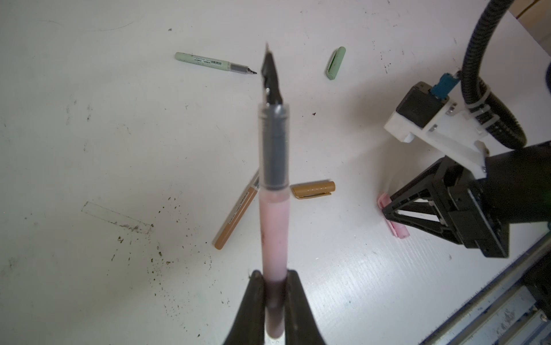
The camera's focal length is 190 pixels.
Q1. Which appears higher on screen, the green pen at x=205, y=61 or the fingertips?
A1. The green pen at x=205, y=61.

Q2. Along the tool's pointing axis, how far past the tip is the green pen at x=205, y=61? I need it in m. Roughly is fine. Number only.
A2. 0.26

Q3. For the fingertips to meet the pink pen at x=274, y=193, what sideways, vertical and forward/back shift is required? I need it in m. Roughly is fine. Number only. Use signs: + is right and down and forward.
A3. (0.00, -0.05, 0.00)

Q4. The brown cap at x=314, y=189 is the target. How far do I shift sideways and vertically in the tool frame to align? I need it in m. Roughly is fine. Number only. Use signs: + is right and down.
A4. (0.05, 0.04)

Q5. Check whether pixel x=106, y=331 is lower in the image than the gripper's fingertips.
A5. Yes.

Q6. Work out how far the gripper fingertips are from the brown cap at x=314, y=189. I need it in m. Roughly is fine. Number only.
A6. 0.17

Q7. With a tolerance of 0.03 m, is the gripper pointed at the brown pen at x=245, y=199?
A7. No.

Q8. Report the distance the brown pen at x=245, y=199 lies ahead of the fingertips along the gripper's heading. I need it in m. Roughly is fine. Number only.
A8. 0.14

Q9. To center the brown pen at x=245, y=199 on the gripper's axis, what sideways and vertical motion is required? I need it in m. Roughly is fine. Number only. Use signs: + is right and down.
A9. (-0.04, 0.05)

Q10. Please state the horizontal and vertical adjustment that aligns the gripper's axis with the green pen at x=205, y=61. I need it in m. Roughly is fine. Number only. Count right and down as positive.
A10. (-0.10, -0.10)

